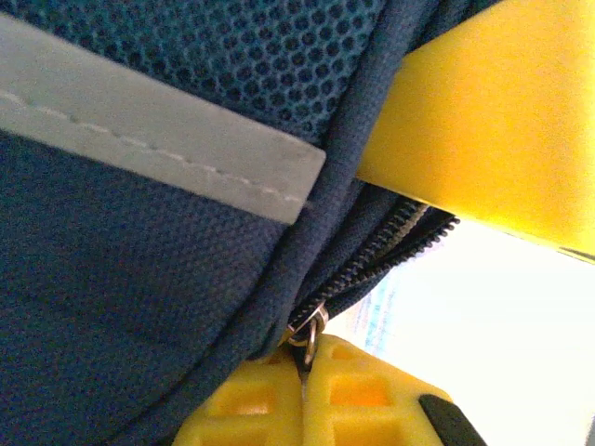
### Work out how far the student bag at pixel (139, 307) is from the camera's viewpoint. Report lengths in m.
0.055 m

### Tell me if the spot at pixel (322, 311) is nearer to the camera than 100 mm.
yes

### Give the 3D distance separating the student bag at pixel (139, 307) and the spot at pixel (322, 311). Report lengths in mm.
36 mm

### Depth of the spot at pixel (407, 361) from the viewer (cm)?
21.1 cm

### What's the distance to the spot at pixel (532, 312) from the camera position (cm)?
30.4 cm

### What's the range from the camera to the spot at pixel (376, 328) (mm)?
200 mm

